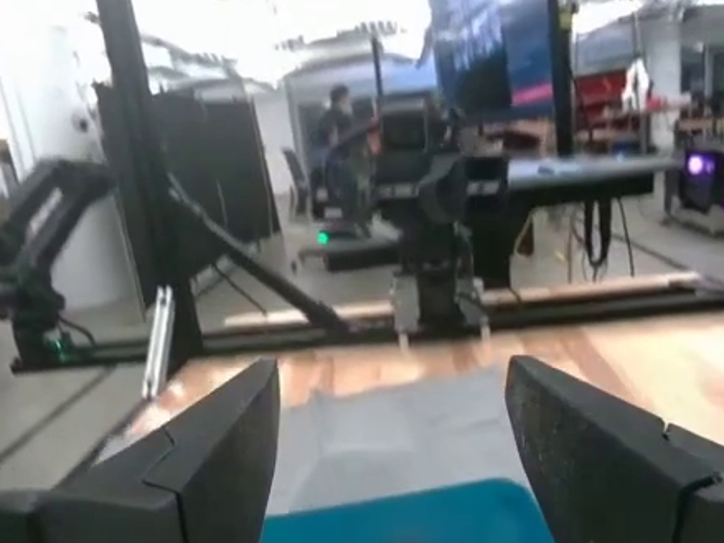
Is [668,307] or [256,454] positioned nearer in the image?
[256,454]

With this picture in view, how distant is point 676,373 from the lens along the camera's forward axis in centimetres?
55.6

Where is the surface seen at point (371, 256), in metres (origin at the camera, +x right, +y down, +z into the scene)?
(0.019, -0.030, 1.115)

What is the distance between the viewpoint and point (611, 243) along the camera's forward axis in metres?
1.491

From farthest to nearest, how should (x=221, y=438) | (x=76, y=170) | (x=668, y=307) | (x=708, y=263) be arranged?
(x=708, y=263) → (x=76, y=170) → (x=668, y=307) → (x=221, y=438)

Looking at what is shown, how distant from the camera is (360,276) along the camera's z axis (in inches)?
43.46

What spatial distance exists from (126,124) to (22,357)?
0.394 meters

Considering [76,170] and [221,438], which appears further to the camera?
[76,170]

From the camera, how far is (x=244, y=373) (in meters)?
0.097

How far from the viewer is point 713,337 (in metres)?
0.626

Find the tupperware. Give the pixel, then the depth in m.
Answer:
[408,538], 0.312 m

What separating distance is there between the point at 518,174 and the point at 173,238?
762 mm

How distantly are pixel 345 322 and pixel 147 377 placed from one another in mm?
272

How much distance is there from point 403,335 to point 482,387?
0.167m

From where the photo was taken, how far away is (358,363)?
675mm

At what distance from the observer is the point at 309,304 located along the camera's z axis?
2.436 feet

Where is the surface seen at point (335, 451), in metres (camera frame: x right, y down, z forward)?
(-0.024, 0.164, 0.484)

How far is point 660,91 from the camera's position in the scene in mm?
4798
